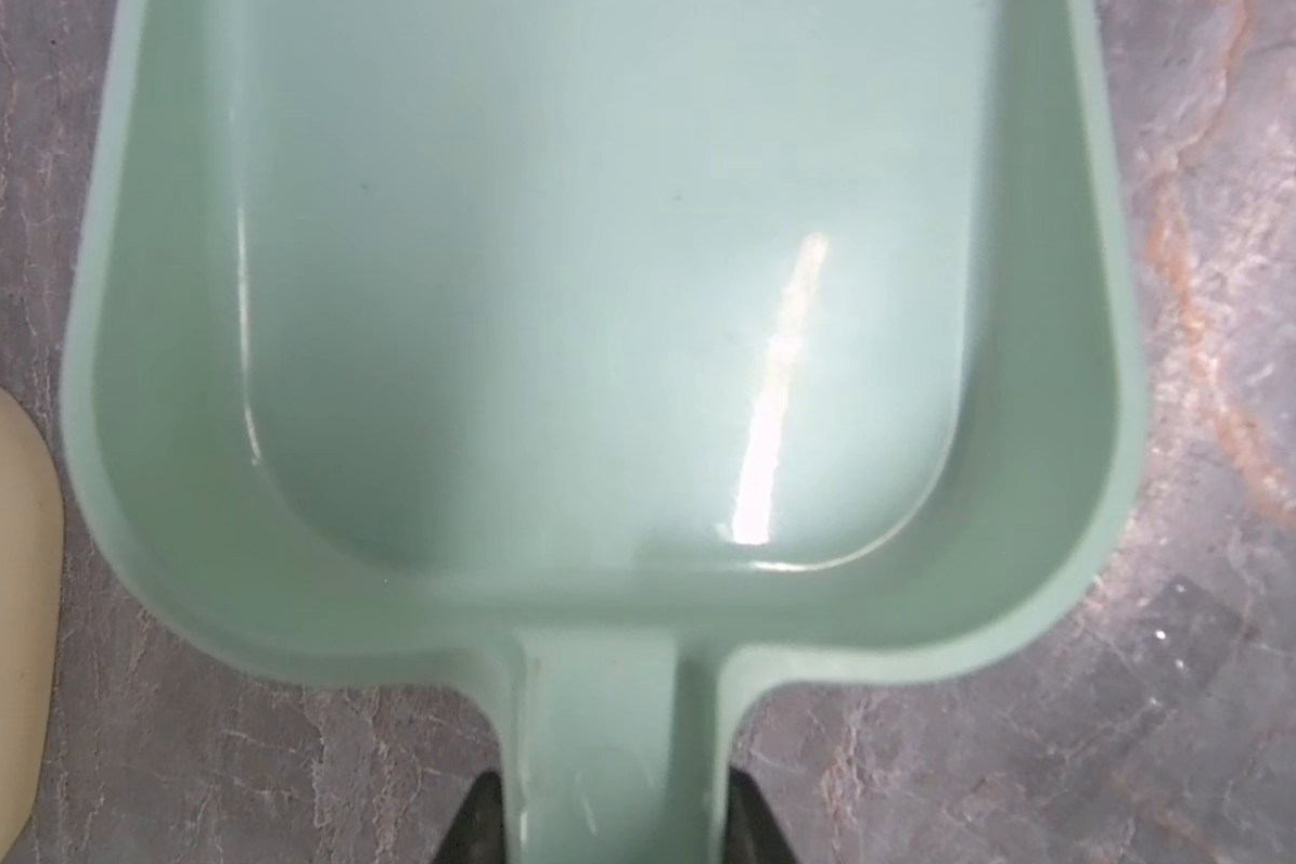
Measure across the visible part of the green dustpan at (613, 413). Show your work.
Physical size ~ 13.5 cm
Edge pixels: (64, 379), (1141, 446)
Size in pixels = sqrt((1141 - 64)**2 + (446 - 379)**2) = 1079 px
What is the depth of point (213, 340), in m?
0.114
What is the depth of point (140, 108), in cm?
10.2
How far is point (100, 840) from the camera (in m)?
0.245
